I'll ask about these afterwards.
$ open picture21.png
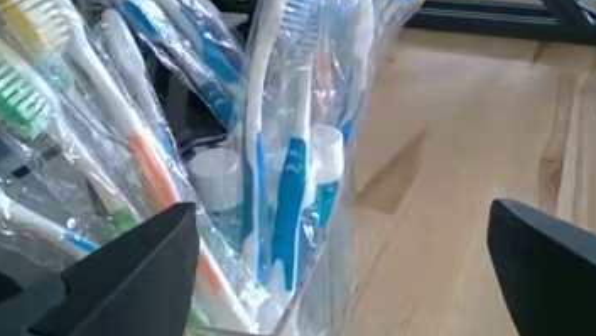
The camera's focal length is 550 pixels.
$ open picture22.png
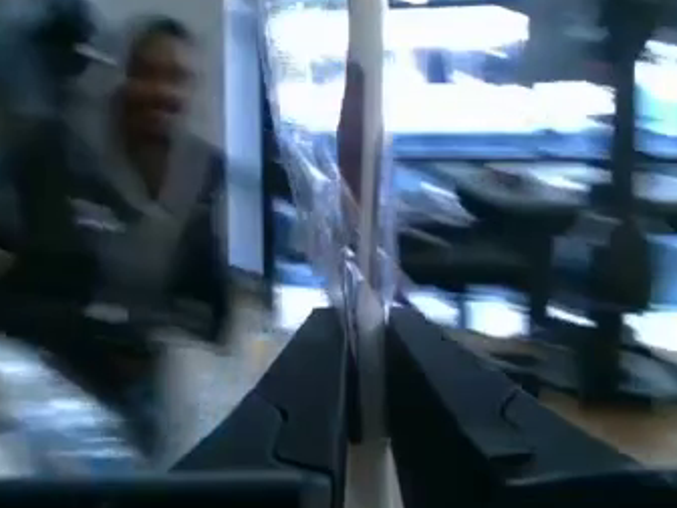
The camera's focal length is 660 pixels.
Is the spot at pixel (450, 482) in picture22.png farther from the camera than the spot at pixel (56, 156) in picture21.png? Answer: no
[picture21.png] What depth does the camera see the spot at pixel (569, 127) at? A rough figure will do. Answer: 44 cm
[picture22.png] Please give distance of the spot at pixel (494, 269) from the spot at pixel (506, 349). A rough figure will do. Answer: 28 cm
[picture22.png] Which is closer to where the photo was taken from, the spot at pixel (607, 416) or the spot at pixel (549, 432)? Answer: the spot at pixel (549, 432)
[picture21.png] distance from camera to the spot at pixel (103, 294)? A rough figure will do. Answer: 7 cm
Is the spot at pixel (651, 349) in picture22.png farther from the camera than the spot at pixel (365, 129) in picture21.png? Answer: yes
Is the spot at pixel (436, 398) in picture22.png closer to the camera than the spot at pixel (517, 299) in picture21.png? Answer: yes
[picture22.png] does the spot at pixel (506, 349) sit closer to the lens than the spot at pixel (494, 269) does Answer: yes
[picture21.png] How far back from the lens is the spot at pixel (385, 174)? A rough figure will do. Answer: 40 cm
